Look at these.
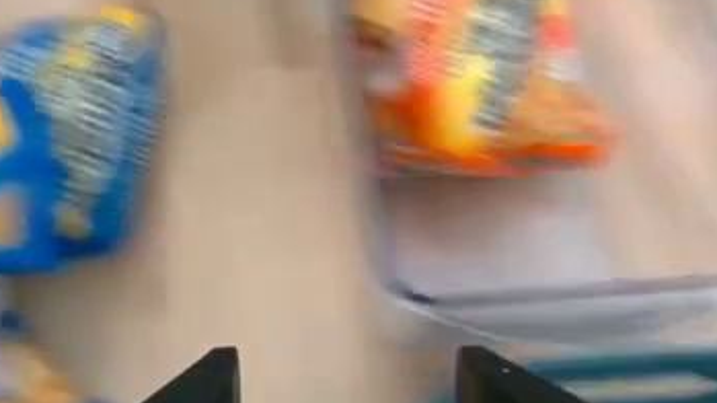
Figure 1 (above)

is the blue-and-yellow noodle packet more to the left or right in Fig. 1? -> Left.
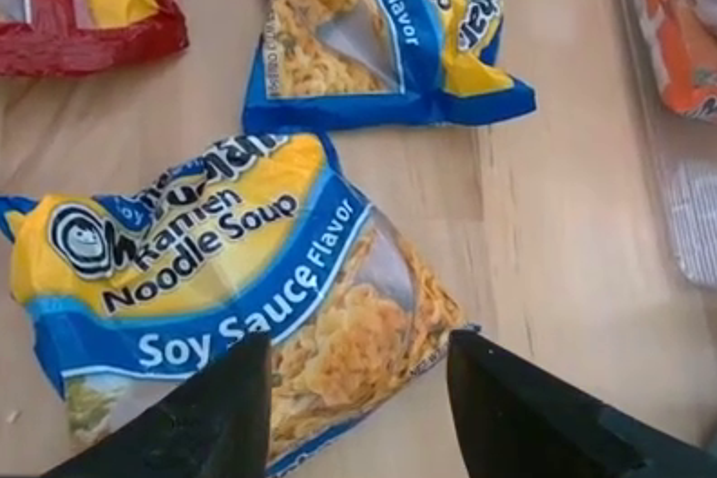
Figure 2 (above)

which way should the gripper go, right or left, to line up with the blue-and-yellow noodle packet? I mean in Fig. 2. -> Left.
